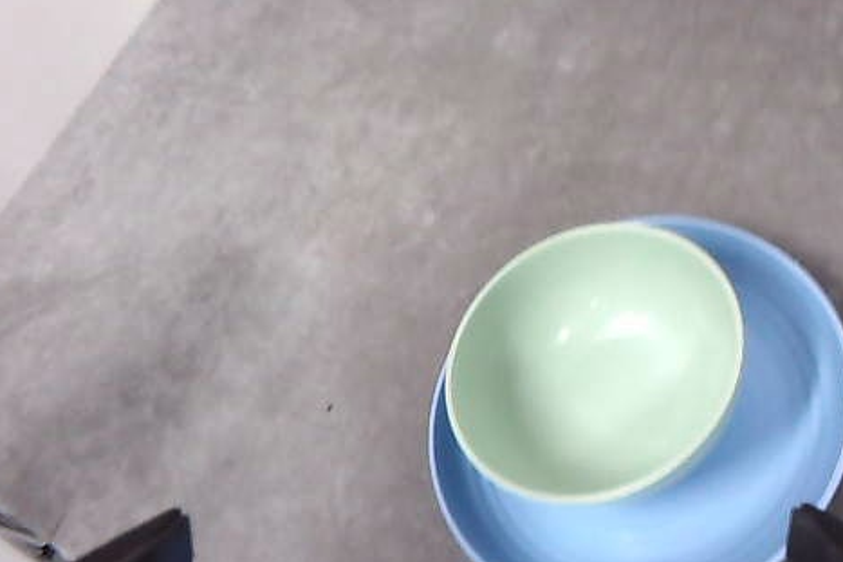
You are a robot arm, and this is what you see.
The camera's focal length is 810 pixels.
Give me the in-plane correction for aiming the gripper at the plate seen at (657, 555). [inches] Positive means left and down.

-2.9, 5.8

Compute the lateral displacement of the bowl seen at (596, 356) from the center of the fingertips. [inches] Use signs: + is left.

-2.1

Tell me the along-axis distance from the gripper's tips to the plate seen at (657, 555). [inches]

7.6

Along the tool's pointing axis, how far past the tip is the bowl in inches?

11.0

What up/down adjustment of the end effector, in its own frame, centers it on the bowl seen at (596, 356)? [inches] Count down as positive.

3.4

